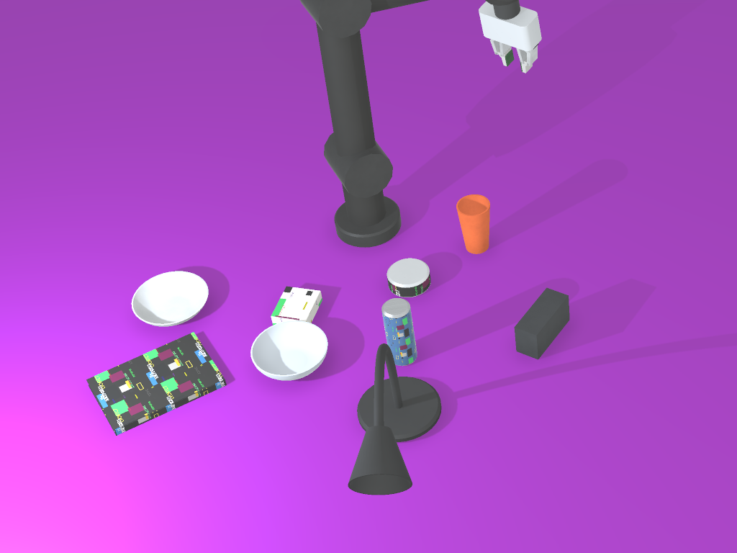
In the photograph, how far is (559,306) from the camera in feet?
9.348

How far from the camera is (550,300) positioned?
2864 mm

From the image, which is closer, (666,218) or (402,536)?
(402,536)

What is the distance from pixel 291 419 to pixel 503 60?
85.7cm

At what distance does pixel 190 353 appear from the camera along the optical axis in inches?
116.14

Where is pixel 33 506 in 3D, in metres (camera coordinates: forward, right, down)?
(2.732, -0.600, 0.412)

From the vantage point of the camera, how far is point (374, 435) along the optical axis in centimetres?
237.7

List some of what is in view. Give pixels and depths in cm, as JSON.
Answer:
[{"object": "can", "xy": [399, 330], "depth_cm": 280.8}, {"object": "block", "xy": [542, 323], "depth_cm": 282.1}]

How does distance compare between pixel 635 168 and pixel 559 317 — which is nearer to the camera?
pixel 559 317

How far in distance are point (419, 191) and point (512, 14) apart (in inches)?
18.62

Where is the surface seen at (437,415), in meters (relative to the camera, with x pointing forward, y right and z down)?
(2.753, 0.125, 0.251)

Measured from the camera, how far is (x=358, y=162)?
2997mm

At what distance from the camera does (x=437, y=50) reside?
3.631 metres

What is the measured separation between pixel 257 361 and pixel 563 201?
745mm

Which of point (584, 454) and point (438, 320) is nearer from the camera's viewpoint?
point (584, 454)

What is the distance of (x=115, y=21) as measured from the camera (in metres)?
3.908

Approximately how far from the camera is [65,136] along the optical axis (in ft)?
11.687

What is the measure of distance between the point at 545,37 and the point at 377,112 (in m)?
0.463
